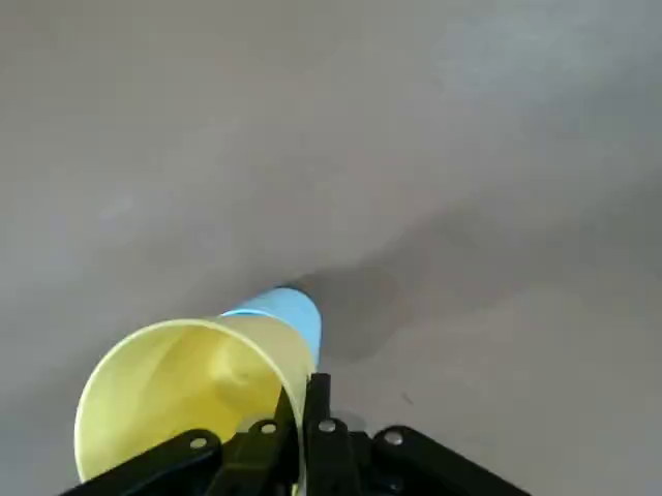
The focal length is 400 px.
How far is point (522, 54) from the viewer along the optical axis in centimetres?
26.3

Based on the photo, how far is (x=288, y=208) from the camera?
306 mm

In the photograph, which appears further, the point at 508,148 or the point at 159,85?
the point at 159,85

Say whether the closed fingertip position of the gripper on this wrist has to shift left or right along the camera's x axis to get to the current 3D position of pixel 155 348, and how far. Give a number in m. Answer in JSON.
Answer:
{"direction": "left", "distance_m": 0.064}

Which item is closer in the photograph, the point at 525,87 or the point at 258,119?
the point at 525,87

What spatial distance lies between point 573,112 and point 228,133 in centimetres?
24.2

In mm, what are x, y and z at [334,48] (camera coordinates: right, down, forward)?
(2, -142, 280)

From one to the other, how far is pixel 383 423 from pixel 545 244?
18.8 centimetres

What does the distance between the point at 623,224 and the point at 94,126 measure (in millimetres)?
401

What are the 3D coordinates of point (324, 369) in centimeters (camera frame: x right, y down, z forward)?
(-0.7, 9.8, 32.7)

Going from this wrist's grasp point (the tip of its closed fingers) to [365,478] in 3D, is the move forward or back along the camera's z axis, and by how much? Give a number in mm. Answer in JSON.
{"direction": "back", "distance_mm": 57}

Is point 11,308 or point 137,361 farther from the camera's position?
point 11,308

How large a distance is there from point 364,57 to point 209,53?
11.5cm

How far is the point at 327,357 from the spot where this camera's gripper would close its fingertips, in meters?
0.172

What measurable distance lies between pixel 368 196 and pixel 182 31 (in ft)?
0.605

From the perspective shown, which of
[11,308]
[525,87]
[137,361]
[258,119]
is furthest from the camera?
[11,308]

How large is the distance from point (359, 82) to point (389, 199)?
8.6cm

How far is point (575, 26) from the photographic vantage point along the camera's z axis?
0.837 ft

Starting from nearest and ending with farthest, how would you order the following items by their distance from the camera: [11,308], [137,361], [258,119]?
[137,361] → [258,119] → [11,308]

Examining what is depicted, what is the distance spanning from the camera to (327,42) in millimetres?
280

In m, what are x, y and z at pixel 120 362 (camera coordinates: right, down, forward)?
(-0.078, 0.041, 0.146)

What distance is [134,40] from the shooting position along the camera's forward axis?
30.0 centimetres

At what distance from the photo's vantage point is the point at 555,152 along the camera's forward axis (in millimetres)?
270

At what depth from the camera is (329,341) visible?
0.321m

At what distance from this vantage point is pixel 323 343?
12.70 inches

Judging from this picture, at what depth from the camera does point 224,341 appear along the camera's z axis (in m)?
0.197

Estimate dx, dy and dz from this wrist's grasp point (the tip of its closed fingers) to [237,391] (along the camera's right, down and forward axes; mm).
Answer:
(-39, 16, 42)
